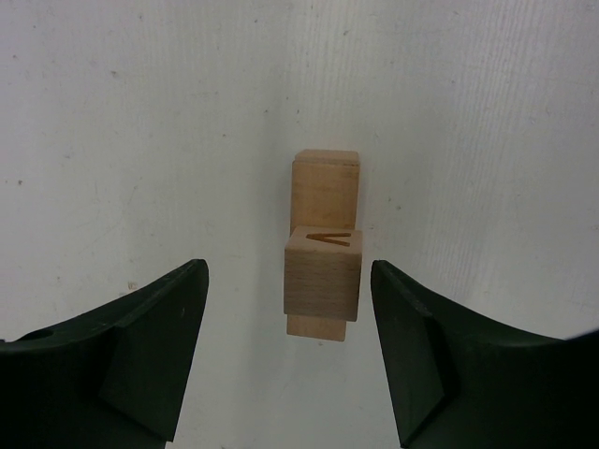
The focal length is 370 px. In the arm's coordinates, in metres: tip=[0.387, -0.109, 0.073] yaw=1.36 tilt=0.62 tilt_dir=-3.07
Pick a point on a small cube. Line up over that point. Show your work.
Small cube: at (323, 272)
Going straight down, the gripper lands at: (285, 287)
Gap right in the image ≈ 0.015 m
Gap up in the image ≈ 0.007 m
Image right, in the arm's axes = (cos(yaw), sin(yaw)) = (cos(1.36), sin(1.36)) = (0.209, 0.978)
Image up, in the arm's axes = (-sin(yaw), cos(yaw)) = (-0.978, 0.209)
Move = gap right · image right + gap up · image up = 0.015 · (0.209, 0.978) + 0.007 · (-0.978, 0.209) = (-0.004, 0.016) m
New position = tip + move = (0.387, -0.109) + (-0.004, 0.016) = (0.383, -0.093) m
Distance to move = √((-0.004)² + 0.016²) = 0.016 m
Lined up before moving (within 0.02 m)? 0.016 < 0.02, so yes
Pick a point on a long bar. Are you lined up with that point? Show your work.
Long bar: at (326, 185)
Going straight down, the gripper lands at: (285, 287)
Gap right in the image ≈ 0.012 m
Gap up in the image ≈ 0.038 m
Image right, in the arm's axes = (cos(yaw), sin(yaw)) = (cos(1.36), sin(1.36)) = (0.209, 0.978)
Image up, in the arm's axes = (-sin(yaw), cos(yaw)) = (-0.978, 0.209)
Move = gap right · image right + gap up · image up = 0.012 · (0.209, 0.978) + 0.038 · (-0.978, 0.209) = (-0.035, 0.020) m
New position = tip + move = (0.387, -0.109) + (-0.035, 0.020) = (0.352, -0.089) m
Distance to move = √((-0.035)² + 0.020²) = 0.040 m
Lined up (within 0.02 m)? 0.040 ≥ 0.02, so no
